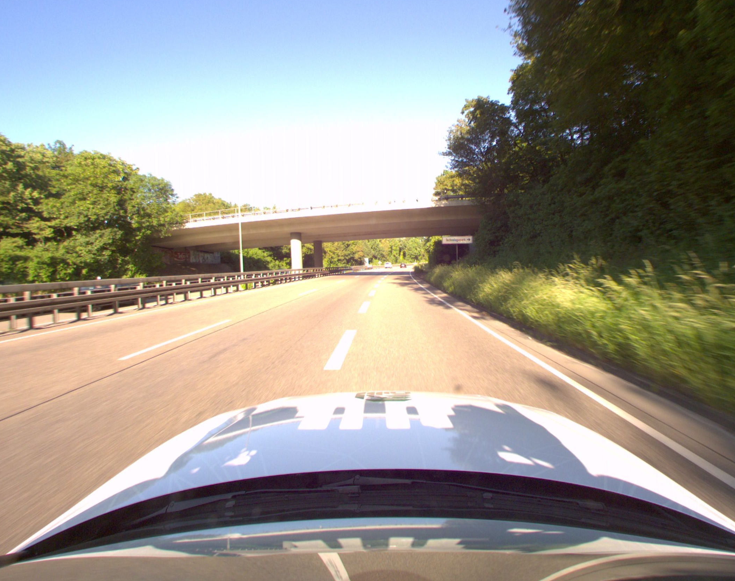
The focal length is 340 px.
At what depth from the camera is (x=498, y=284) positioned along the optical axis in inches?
420

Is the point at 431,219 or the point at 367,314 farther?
the point at 431,219

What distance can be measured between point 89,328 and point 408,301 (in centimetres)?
1006

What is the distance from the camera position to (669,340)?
3.99 m

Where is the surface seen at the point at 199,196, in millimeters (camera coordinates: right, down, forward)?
(-37030, -20523, 74893)

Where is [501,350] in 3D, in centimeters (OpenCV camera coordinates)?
(237, 102, 601)

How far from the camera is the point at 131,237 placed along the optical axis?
3421 centimetres

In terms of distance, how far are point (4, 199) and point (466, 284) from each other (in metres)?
37.5

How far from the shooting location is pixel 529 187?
1978 cm

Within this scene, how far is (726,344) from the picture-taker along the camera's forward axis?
346cm

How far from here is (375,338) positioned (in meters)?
7.11

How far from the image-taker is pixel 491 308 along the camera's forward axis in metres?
10.5

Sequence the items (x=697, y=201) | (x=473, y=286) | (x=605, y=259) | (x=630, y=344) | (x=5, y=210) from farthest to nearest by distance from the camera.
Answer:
(x=5, y=210)
(x=473, y=286)
(x=605, y=259)
(x=697, y=201)
(x=630, y=344)

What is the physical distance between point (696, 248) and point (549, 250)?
6856 millimetres

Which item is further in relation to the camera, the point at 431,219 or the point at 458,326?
the point at 431,219

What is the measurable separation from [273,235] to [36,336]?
32.8m

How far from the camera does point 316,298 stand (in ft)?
52.3

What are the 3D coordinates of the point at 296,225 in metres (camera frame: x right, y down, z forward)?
(-7.34, -6.83, 35.47)

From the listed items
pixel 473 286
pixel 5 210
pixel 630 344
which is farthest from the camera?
pixel 5 210

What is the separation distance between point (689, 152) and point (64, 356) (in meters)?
14.5

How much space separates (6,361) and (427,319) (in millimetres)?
8396

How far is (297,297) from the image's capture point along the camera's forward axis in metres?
16.3
